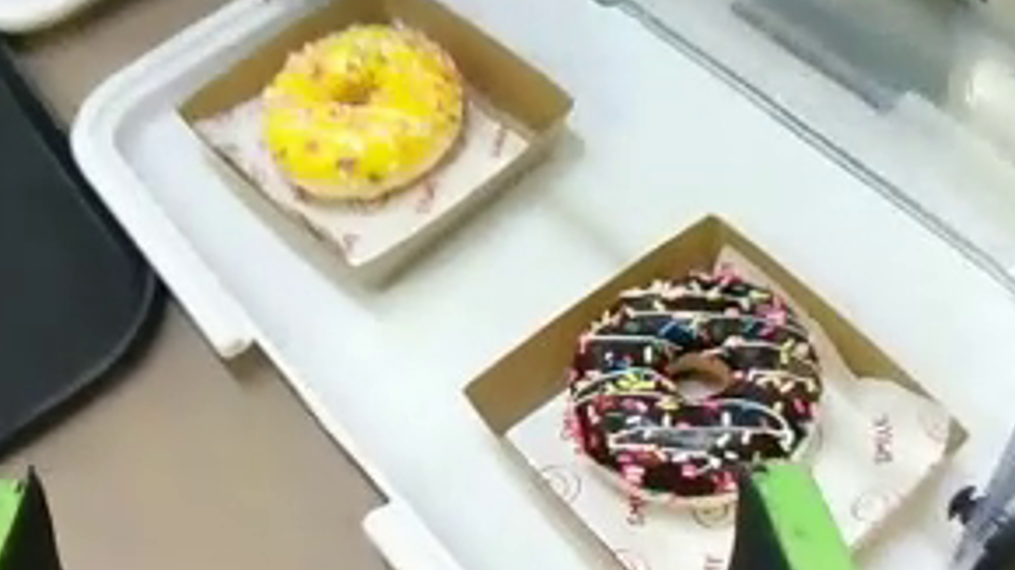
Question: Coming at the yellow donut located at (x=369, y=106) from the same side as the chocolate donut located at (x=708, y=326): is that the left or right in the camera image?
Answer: Right

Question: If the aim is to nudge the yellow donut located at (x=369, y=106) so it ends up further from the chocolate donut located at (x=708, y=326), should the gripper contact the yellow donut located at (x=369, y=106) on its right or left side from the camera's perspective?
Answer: Right

